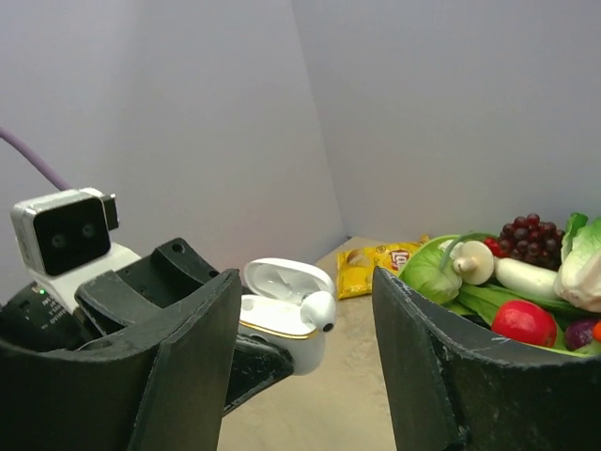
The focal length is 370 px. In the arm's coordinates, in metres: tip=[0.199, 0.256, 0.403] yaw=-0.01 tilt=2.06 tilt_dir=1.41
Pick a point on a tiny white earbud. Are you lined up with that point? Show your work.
Tiny white earbud: at (317, 307)
Where the gripper would land if lowered straight down: (317, 316)
Offset right in the picture ≈ 0.001 m
Offset up in the picture ≈ 0.004 m
Picture right, in the arm's axes = (cos(yaw), sin(yaw)) = (cos(-0.01), sin(-0.01)) = (1.000, -0.010)
Picture up, in the arm's axes = (-sin(yaw), cos(yaw)) = (0.010, 1.000)
Move = offset right × picture right + offset up × picture up = 0.001 × (1.000, -0.010) + 0.004 × (0.010, 1.000) = (0.001, 0.004) m
Target = tip + move = (0.199, 0.256) + (0.001, 0.004) = (0.200, 0.260) m
Distance to move = √(0.001² + 0.004²) = 0.004 m
Lined up (within 0.02 m)? 0.004 < 0.02, so yes
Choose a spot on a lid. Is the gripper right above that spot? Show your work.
Lid: at (280, 279)
Where the gripper would land if lowered straight down: (317, 316)
Offset right in the picture ≈ -0.017 m
Offset up in the picture ≈ 0.035 m
Picture right, in the arm's axes = (cos(yaw), sin(yaw)) = (cos(-0.01), sin(-0.01)) = (1.000, -0.010)
Picture up, in the arm's axes = (-sin(yaw), cos(yaw)) = (0.010, 1.000)
Move = offset right × picture right + offset up × picture up = -0.017 × (1.000, -0.010) + 0.035 × (0.010, 1.000) = (-0.017, 0.035) m
Target = tip + move = (0.199, 0.256) + (-0.017, 0.035) = (0.182, 0.291) m
Distance to move = √((-0.017)² + 0.035²) = 0.039 m
Lined up (within 0.02 m)? 0.039 ≥ 0.02, so no
